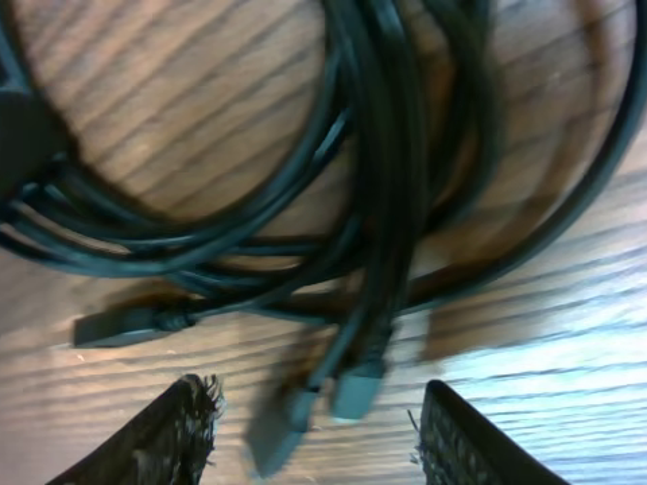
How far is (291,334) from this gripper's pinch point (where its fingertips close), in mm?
25

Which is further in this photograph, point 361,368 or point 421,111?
point 361,368

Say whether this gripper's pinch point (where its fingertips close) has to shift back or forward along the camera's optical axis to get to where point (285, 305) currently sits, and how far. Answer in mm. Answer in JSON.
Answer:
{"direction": "forward", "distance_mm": 17}

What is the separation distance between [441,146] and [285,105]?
3.4cm

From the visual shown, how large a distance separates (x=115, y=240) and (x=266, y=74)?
0.060 metres

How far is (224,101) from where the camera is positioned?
97mm

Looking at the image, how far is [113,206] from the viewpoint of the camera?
4.50 inches

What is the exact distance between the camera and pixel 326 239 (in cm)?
10.1

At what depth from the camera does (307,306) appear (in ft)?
0.365

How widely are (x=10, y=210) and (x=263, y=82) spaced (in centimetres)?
7.3

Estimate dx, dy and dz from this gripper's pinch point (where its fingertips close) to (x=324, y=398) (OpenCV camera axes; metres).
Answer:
(0.001, 0.009, 0.026)

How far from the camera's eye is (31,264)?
134mm

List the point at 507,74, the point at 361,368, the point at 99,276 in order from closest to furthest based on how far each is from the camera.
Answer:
1. the point at 507,74
2. the point at 361,368
3. the point at 99,276

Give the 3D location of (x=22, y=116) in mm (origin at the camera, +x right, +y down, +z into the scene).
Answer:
(-72, -30, 103)

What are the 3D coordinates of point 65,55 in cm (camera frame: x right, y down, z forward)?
(-6.2, -4.5, 10.4)

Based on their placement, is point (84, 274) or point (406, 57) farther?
point (84, 274)

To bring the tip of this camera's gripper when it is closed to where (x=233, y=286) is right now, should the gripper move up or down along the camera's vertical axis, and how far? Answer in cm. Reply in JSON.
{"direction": "up", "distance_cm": 2.3}

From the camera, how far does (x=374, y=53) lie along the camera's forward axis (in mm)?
82

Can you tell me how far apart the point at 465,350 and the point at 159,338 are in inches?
3.40

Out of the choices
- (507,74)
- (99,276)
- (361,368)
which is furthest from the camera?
(99,276)

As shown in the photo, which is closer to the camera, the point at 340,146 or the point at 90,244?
the point at 340,146

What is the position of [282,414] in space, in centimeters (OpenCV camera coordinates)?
(-1.2, 4.9, 12.4)

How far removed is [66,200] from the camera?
0.382ft

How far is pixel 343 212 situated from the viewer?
0.098 m

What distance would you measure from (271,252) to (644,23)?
0.084 meters

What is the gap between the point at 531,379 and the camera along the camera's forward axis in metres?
0.102
